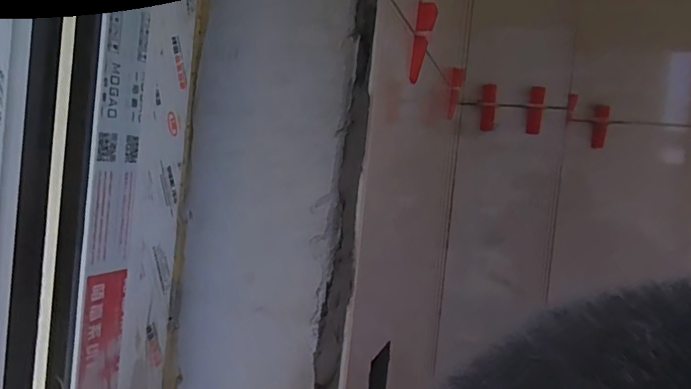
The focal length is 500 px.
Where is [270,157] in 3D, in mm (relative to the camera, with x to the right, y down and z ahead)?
(-62, -30, 414)

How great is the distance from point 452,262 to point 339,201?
45.9cm

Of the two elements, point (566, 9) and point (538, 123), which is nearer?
point (538, 123)

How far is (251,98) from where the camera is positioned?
418 millimetres

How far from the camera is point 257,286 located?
426mm

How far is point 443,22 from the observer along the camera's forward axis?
786mm

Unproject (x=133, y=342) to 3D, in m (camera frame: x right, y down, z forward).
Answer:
(-0.169, 0.118, 0.403)

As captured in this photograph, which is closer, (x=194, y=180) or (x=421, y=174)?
(x=194, y=180)

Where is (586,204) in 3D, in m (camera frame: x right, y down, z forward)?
(0.700, 0.028, 1.473)

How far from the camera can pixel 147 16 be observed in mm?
376

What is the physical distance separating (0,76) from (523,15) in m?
0.942

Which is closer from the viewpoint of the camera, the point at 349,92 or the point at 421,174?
the point at 349,92

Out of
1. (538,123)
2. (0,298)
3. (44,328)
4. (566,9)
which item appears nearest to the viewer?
(0,298)

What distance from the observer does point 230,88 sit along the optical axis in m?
0.425

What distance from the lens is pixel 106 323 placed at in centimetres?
37.6

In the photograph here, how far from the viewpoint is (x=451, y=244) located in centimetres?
81.7

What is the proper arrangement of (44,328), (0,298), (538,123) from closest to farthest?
1. (0,298)
2. (44,328)
3. (538,123)

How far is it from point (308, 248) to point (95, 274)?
0.518ft

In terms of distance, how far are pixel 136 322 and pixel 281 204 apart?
0.149m

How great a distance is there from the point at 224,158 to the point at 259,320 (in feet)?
0.460

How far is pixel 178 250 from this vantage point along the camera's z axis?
1.453 ft

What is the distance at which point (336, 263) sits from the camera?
409mm

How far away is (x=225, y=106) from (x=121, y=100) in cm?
8.8
